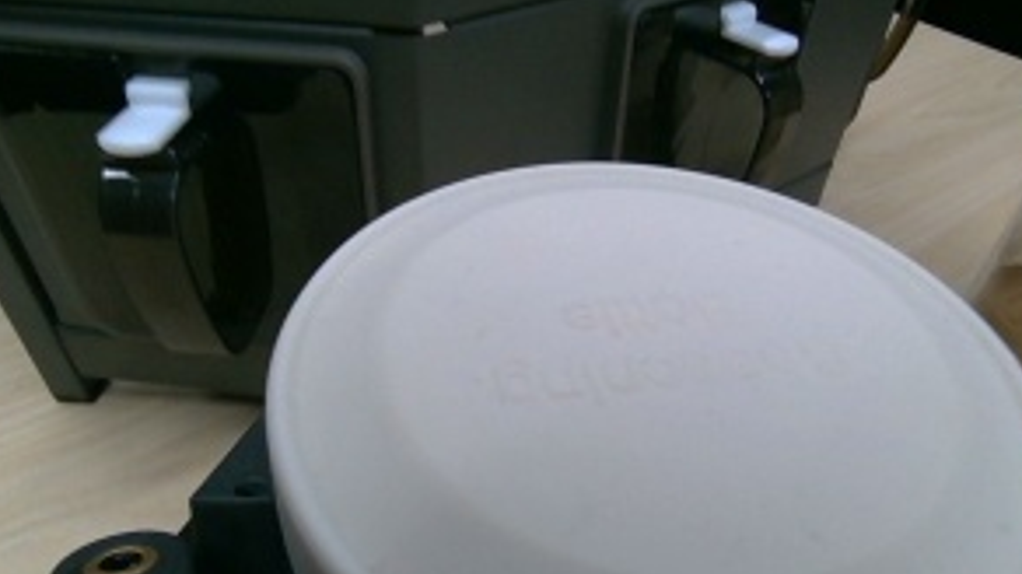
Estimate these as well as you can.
- the depth at the small white switch at (155,117)?
- 15.2 cm
- How wide is the small white switch at (155,117), so I know how far to open the claw?
- 1.4 cm
- Estimate the true distance between the small white switch at (155,117) and the white-lidded jar at (670,474).
- 13.6 cm
